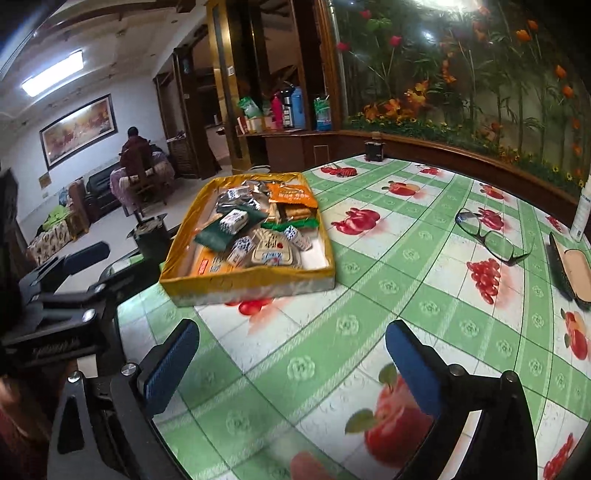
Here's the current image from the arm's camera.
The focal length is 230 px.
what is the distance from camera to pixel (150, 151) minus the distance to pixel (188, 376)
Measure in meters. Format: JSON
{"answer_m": 2.34}

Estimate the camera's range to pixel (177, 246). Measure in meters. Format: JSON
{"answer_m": 0.27}

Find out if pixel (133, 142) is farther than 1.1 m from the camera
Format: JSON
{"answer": true}

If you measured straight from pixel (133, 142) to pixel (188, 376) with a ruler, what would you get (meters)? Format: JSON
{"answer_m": 3.27}

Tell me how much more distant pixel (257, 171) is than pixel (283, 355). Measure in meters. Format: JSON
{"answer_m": 1.89}

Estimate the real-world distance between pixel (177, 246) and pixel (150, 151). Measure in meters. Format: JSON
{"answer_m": 3.25}

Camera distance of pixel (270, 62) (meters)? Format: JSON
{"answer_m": 1.69}

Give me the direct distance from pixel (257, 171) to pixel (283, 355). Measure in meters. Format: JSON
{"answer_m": 2.12}

